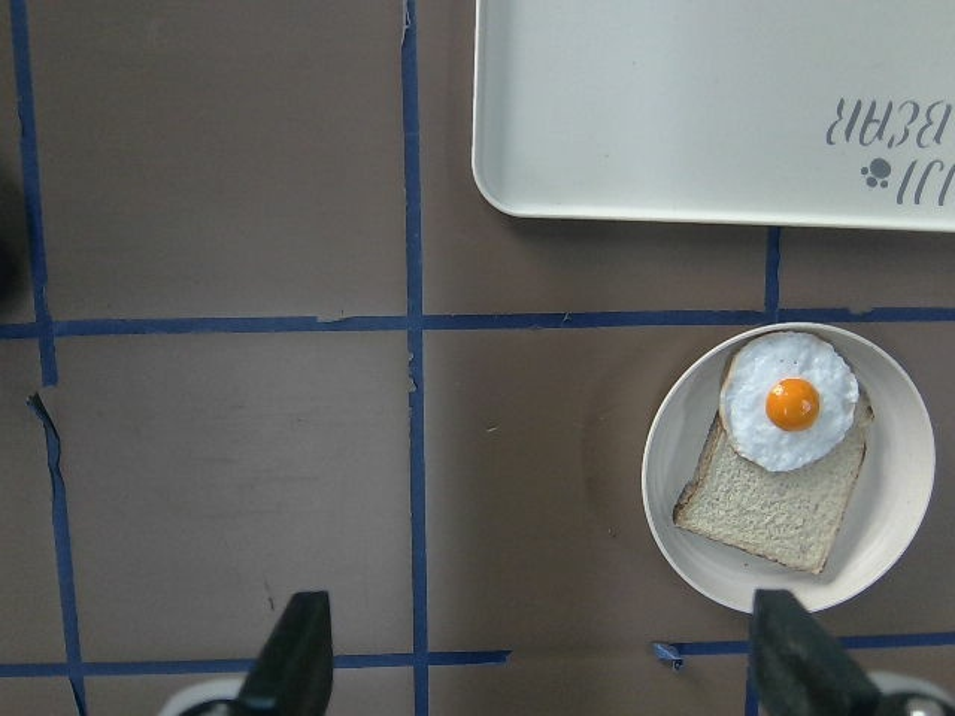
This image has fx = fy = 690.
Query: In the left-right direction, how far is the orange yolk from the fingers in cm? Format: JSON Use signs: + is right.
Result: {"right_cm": 18.4}
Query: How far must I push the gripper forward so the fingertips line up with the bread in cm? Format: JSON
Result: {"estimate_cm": 30.0}
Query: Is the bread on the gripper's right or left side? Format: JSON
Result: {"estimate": "right"}
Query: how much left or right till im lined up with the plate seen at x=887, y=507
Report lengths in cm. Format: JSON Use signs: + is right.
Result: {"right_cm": 26.3}
